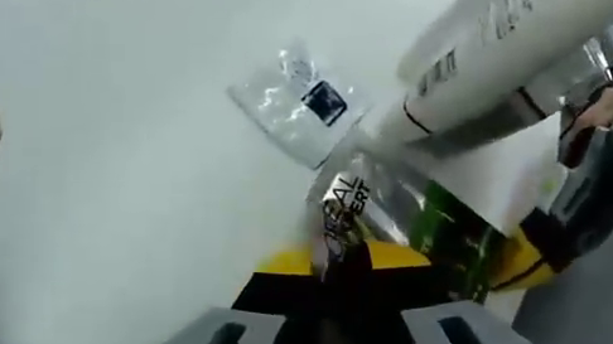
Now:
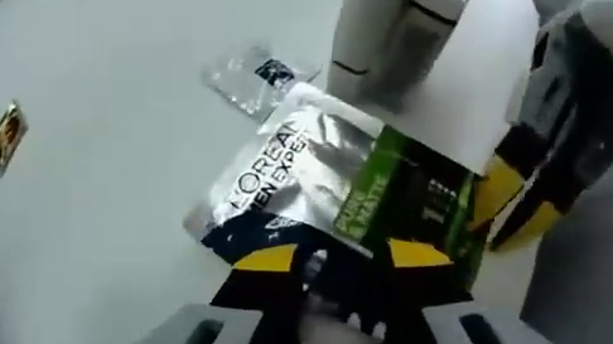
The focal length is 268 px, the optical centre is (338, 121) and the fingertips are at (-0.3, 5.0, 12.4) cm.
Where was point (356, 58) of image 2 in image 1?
[436, 122]
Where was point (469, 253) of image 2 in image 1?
[480, 294]
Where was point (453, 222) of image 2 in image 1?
[472, 268]
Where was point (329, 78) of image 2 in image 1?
[385, 121]
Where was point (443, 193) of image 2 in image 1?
[469, 246]
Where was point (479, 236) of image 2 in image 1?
[489, 281]
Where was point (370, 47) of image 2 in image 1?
[457, 117]
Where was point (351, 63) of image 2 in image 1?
[425, 121]
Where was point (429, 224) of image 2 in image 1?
[456, 272]
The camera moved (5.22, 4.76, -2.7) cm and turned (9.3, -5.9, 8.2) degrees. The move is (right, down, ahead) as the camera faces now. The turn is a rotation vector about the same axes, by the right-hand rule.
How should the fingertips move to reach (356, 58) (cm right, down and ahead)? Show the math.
Same point in image 1: (436, 122)
Lens distortion: small
Without the rotation = (436, 122) rotated by (-9.3, 5.9, -8.2) degrees = (472, 150)
Disparity in x = 472 - 356 = 116 px
Pixels from centre = 472 - 338 = 134 px
Depth = (focal length * move right - pixels from centre * move ahead) / disparity = (268 * 5.22 - 134 * (-2.7)) / 116 = (1398.96 - (-361.8)) / 116 = 1760.76 / 116 = 15.2 cm
Right of the camera = (x - centre x) * depth / focal length = (356 - 338) * 15.2 / 268 = 1.0 cm
Down from the camera = (y - centre y) * depth / focal length = (58 - 121) * 15.2 / 268 = -3.6 cm
Offset = (right, down, depth) - fingertips = (1.0, -3.6, 15.2) - (-0.3, 5.0, 12.4) = (1.3, -8.6, 2.8) cm
Between the fingers? no
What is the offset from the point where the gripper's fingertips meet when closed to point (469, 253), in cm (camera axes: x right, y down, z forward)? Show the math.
Same point in image 1: (480, 294)
Lens distortion: too large to triangulate
Depth by eye: about 13.0 cm
Right of the camera: about 7.8 cm
Down from the camera: about 7.9 cm
Offset = (right, down, depth) - fingertips = (7.8, 7.9, 13.0) - (-0.3, 5.0, 12.4) = (8.1, 2.9, 0.6) cm
Between the fingers? no
